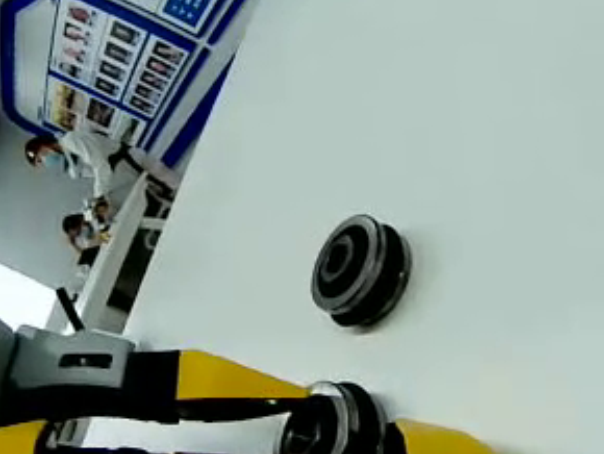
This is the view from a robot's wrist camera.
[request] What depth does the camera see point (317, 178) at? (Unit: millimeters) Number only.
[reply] 279
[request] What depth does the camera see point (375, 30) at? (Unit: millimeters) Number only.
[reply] 300
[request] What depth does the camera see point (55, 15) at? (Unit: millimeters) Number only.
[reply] 2577
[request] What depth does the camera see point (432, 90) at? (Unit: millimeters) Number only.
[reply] 205
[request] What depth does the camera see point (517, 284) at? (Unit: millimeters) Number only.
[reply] 121
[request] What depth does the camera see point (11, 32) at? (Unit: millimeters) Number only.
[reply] 2735
